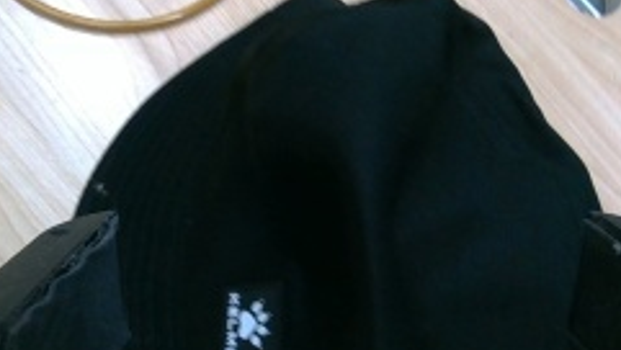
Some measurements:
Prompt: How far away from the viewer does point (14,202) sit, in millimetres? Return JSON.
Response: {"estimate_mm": 265}

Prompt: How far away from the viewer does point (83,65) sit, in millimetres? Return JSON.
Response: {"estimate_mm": 291}

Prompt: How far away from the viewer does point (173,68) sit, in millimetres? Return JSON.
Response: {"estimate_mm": 301}

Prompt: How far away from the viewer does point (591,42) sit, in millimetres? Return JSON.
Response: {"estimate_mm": 373}

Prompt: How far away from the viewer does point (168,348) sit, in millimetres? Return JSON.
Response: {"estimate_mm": 260}

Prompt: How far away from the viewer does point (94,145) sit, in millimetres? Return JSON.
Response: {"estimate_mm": 281}

